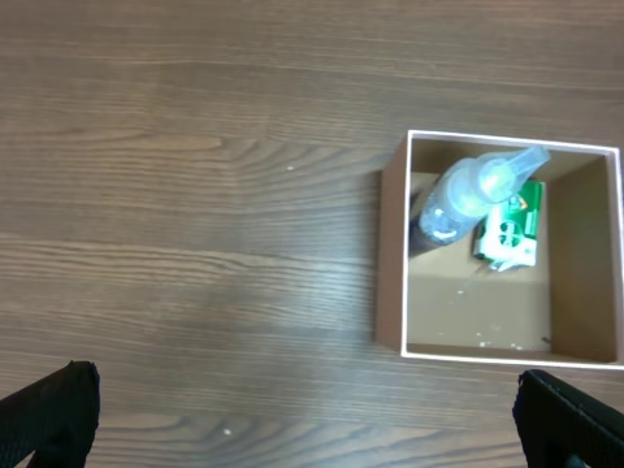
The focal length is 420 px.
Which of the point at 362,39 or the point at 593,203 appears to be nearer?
the point at 593,203

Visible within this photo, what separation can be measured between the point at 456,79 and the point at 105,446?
53.0cm

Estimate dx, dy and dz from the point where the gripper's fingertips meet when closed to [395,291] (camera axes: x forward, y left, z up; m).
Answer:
(0.262, -0.072, -0.015)

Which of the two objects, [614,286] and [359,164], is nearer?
[614,286]

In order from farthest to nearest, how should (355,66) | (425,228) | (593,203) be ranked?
(355,66)
(593,203)
(425,228)

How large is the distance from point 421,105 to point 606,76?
228 millimetres

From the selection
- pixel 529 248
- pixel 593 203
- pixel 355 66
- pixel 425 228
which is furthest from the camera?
pixel 355 66

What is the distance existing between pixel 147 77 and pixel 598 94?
516 mm

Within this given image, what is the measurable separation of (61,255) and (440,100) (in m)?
0.436

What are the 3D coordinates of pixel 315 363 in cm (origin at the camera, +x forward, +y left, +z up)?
(41.9, -0.3, -12.9)

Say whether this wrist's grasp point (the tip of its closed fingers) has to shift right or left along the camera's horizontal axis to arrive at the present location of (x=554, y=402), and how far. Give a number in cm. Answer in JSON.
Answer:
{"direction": "right", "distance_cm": 4.8}

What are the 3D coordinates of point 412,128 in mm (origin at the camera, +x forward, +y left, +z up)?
(468, -112, 117)

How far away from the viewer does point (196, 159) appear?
1.474 feet

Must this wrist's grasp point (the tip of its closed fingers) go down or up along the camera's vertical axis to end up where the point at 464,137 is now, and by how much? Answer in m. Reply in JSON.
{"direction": "up", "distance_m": 0.117}

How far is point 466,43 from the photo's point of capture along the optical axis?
49.0 centimetres

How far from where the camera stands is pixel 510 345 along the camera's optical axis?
0.432 metres

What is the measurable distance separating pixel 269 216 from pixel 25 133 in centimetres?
27.5

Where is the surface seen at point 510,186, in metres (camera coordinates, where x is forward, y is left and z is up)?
(0.289, -0.136, 0.033)

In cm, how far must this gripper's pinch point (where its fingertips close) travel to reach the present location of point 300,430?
35.0

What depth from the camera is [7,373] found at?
1.322 ft

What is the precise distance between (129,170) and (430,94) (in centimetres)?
34.1

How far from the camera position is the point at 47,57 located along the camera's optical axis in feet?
1.514

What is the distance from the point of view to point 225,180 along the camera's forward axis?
0.447 m

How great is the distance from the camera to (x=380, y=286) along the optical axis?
0.426m

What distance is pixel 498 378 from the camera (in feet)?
1.397

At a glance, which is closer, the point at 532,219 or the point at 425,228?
the point at 425,228

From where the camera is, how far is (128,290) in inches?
16.62
